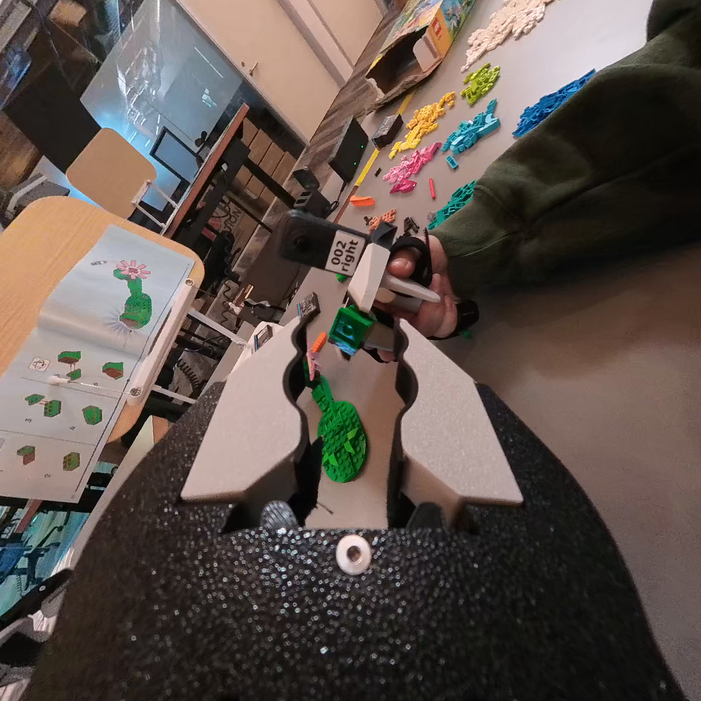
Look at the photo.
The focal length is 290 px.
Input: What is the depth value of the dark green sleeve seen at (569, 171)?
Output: approximately 20.1 centimetres
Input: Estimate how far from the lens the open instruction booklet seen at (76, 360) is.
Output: approximately 38.7 centimetres
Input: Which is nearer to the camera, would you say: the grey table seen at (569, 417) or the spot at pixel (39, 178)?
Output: the grey table seen at (569, 417)
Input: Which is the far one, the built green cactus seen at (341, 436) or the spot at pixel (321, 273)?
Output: the spot at pixel (321, 273)
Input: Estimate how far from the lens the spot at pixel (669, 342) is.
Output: approximately 18.3 centimetres
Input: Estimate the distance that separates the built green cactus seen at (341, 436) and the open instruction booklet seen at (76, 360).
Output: approximately 36.7 centimetres
